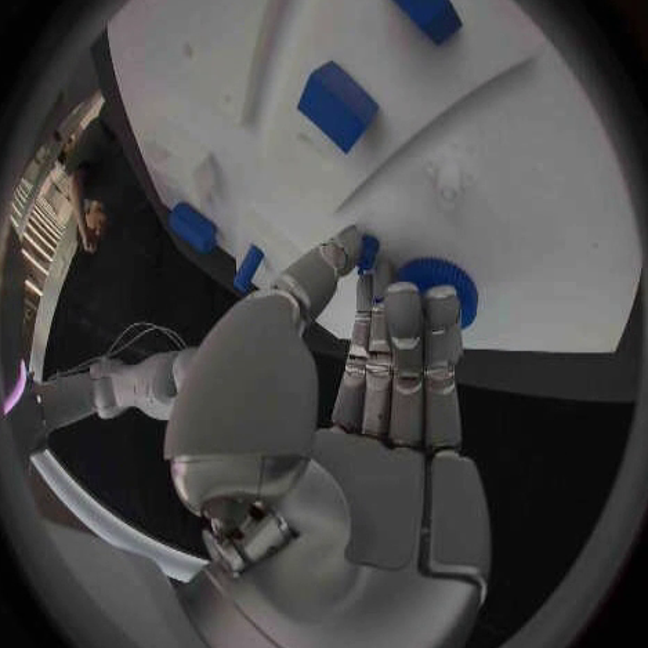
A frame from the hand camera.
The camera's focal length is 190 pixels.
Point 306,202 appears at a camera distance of 107 mm.
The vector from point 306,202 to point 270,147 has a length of 35 mm.
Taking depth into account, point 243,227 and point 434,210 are 151 mm apart.
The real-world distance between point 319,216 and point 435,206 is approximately 70 mm.
